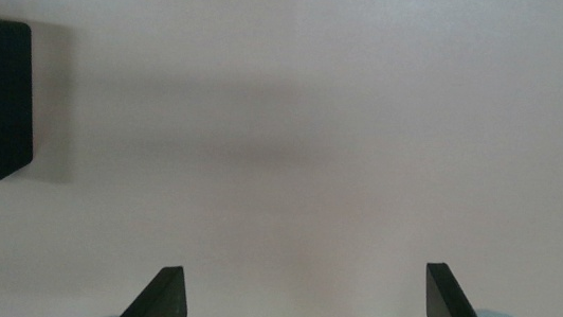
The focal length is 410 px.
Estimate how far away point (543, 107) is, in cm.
61.0
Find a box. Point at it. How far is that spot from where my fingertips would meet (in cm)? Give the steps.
Where the fingertips would meet: pixel (306, 271), depth ≈ 16.4 cm
Box: pixel (8, 102), depth ≈ 57.5 cm
Ahead = object depth - fingertip depth = 57.5 - 16.4 = 41.1 cm
Right of the fingertips ≈ -45.0 cm
Down from the fingertips ≈ -8.8 cm
Distance = √(ahead² + right² + down²) = √(41.1² + (-45.0)² + (-8.8)²) = 61.6 cm
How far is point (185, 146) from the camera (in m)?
0.646
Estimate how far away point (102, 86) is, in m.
0.628
